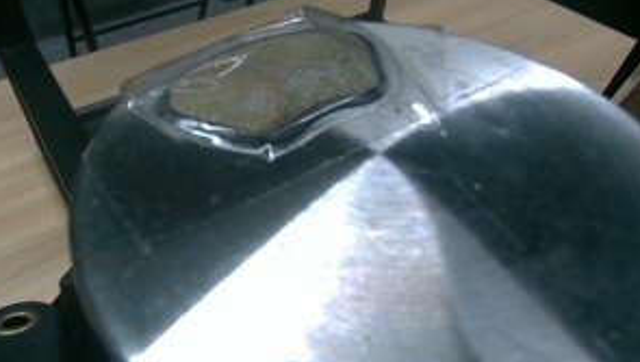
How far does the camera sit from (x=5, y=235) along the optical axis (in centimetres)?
25.0

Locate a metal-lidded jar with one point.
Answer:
[400,246]

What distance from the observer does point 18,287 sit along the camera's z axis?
0.229 m

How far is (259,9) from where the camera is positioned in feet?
1.500

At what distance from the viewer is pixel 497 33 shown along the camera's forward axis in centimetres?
45.6

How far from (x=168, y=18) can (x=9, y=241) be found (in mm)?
1444

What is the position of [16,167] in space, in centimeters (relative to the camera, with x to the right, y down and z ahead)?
(-19.6, -0.9, 28.6)

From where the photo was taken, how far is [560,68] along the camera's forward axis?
16.56 inches

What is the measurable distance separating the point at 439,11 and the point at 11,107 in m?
0.390

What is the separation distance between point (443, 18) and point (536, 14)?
9.8 centimetres

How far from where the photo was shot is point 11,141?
30.1cm

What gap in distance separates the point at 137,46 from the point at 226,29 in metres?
0.082

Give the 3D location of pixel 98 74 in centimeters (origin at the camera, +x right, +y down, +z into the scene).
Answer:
(-17.7, -8.5, 36.3)

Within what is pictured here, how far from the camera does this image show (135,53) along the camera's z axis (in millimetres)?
388

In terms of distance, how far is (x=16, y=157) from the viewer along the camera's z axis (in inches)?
11.48
